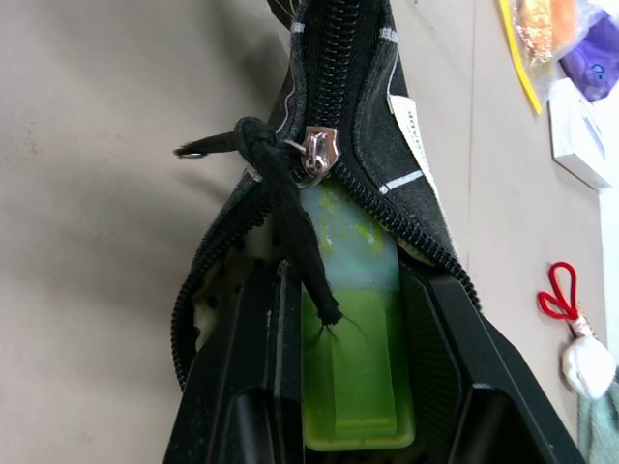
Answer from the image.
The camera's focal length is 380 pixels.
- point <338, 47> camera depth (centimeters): 8.4
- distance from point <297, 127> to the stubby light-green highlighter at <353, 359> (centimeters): 5.2
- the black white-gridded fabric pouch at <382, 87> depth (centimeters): 9.1
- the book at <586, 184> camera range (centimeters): no book visible
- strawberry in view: N
